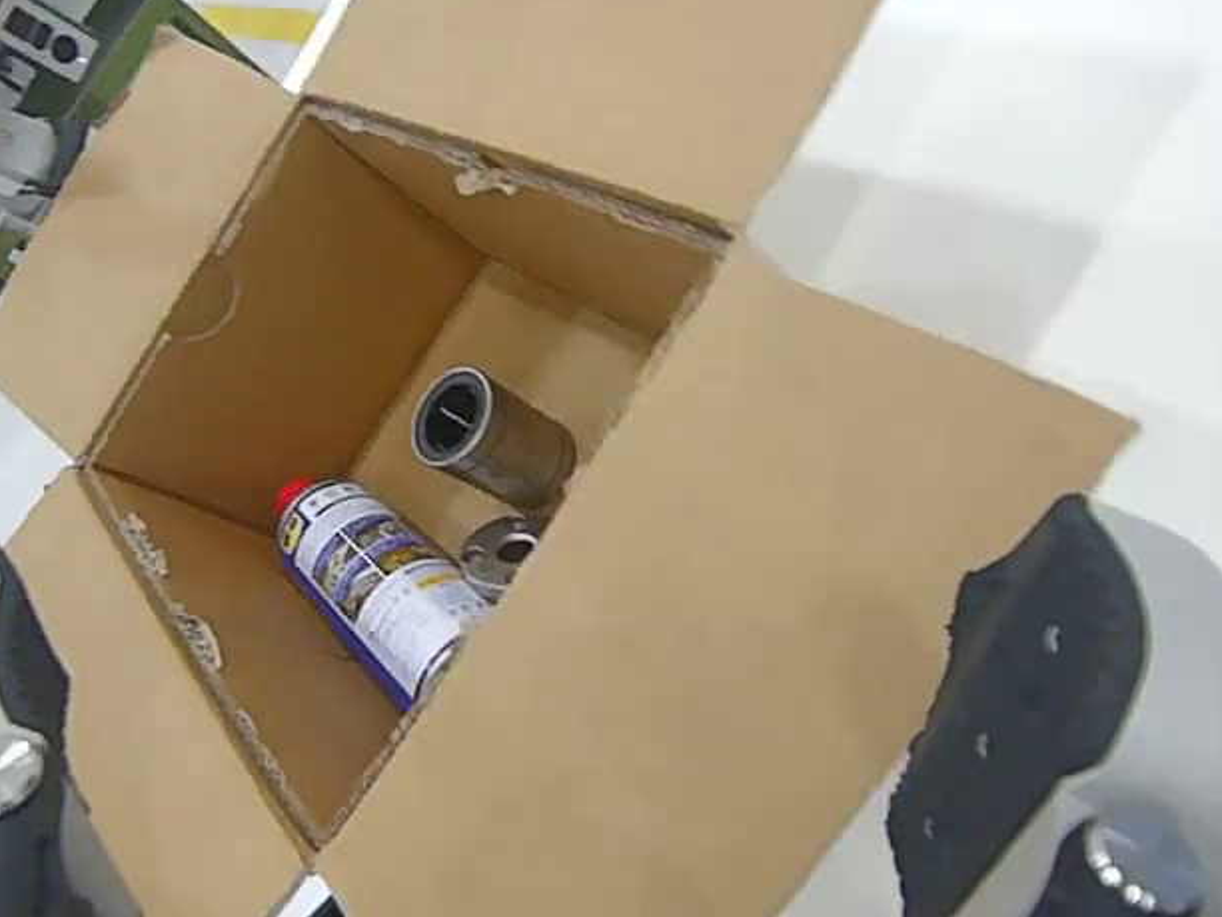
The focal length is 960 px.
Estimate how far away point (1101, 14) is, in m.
0.39
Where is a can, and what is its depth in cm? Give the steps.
Pixel: (376, 588)
Edge pixels: (331, 624), (407, 526)
Span in pixels = √((407 - 331)² + (624 - 526)²) = 124 px
Physical span ≈ 6.1 cm
Depth = focal length · physical span / span in pixels = 960 · 6.1 / 124 = 47.2 cm
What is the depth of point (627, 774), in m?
0.23
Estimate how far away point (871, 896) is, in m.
0.34
